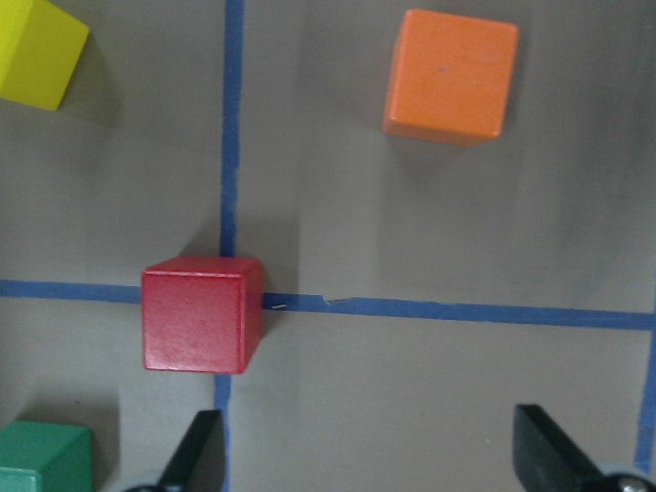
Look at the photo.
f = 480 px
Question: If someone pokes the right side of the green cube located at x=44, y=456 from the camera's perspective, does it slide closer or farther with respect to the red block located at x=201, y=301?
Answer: farther

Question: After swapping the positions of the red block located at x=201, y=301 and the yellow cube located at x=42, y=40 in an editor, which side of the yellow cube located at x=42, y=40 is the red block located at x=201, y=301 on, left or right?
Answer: left

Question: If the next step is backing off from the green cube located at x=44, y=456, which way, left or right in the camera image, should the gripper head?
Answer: right

